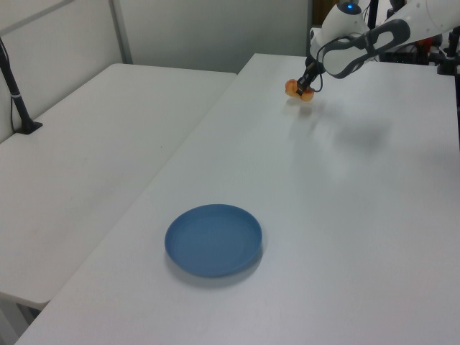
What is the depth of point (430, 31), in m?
1.04
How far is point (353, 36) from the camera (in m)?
1.22
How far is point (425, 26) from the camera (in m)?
1.04
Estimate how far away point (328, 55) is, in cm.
119.8
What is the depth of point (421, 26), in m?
1.04
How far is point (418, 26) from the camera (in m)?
1.04
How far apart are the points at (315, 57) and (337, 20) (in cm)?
14.5
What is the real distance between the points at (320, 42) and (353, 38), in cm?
11.6
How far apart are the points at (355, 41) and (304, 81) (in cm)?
30.1
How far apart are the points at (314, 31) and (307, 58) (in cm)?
8.2
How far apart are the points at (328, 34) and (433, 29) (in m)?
0.31
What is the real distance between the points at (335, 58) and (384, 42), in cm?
13.9
